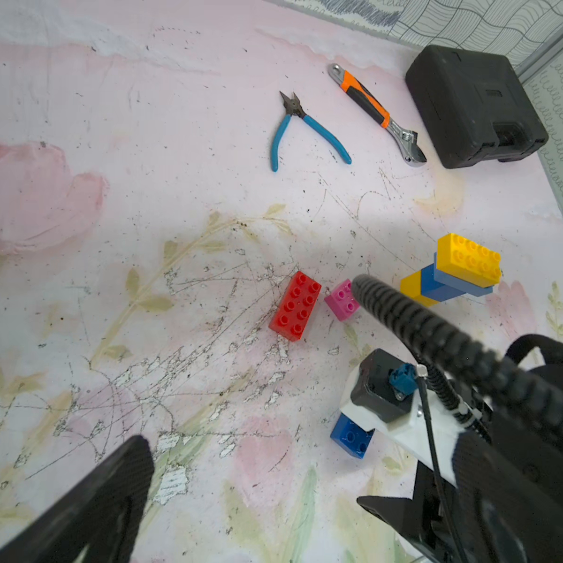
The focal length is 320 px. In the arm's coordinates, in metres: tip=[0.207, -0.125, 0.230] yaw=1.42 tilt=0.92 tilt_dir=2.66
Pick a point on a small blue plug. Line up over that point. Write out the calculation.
Small blue plug: at (402, 380)
Where the gripper would land: (208, 425)
Error right in the image ≈ 0.104 m
Error up in the image ≈ 0.028 m
Image right, in the arm's axes = (cos(yaw), sin(yaw)) = (cos(1.42), sin(1.42)) = (0.150, 0.989)
Image up, in the arm's axes = (-sin(yaw), cos(yaw)) = (-0.989, 0.150)
Move = error right × image right + error up × image up = 0.104 × (0.150, 0.989) + 0.028 × (-0.989, 0.150) = (-0.012, 0.107) m
Target = tip + move = (0.207, -0.125) + (-0.012, 0.107) = (0.195, -0.018) m
Distance to move = √((-0.012)² + 0.107²) = 0.108 m
Already lined up (within 0.02 m)? 0.108 ≥ 0.02, so no
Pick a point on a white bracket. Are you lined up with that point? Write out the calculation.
White bracket: at (409, 429)
Where the gripper would land: (208, 425)
Error right in the image ≈ 0.107 m
Error up in the image ≈ -0.001 m
Image right, in the arm's axes = (cos(yaw), sin(yaw)) = (cos(1.42), sin(1.42)) = (0.150, 0.989)
Image up, in the arm's axes = (-sin(yaw), cos(yaw)) = (-0.989, 0.150)
Move = error right × image right + error up × image up = 0.107 × (0.150, 0.989) + (-0.001) × (-0.989, 0.150) = (0.017, 0.106) m
Target = tip + move = (0.207, -0.125) + (0.017, 0.106) = (0.224, -0.019) m
Distance to move = √(0.017² + 0.106²) = 0.107 m
Lined up (within 0.02 m)? 0.107 ≥ 0.02, so no
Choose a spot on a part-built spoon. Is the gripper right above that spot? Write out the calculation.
Part-built spoon: at (456, 273)
Where the gripper would land: (208, 425)
Error right in the image ≈ 0.214 m
Error up in the image ≈ 0.129 m
Image right, in the arm's axes = (cos(yaw), sin(yaw)) = (cos(1.42), sin(1.42)) = (0.150, 0.989)
Image up, in the arm's axes = (-sin(yaw), cos(yaw)) = (-0.989, 0.150)
Move = error right × image right + error up × image up = 0.214 × (0.150, 0.989) + 0.129 × (-0.989, 0.150) = (-0.095, 0.231) m
Target = tip + move = (0.207, -0.125) + (-0.095, 0.231) = (0.112, 0.106) m
Distance to move = √((-0.095)² + 0.231²) = 0.250 m
Lined up (within 0.02 m)? 0.250 ≥ 0.02, so no
